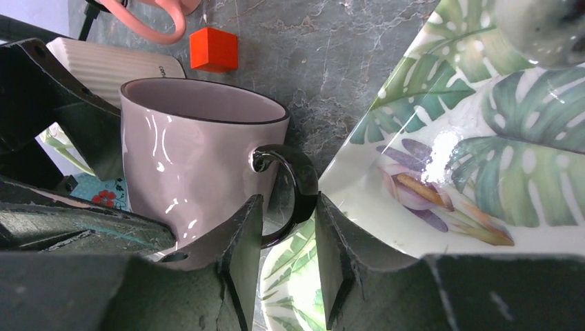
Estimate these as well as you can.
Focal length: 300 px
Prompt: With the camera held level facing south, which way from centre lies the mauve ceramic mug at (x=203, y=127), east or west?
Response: east

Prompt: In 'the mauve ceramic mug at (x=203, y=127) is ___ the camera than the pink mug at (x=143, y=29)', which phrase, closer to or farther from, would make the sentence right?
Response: closer to

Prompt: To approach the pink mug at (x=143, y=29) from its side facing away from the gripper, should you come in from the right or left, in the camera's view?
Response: left

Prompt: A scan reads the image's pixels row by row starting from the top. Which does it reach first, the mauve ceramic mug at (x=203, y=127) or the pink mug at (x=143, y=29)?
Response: the pink mug

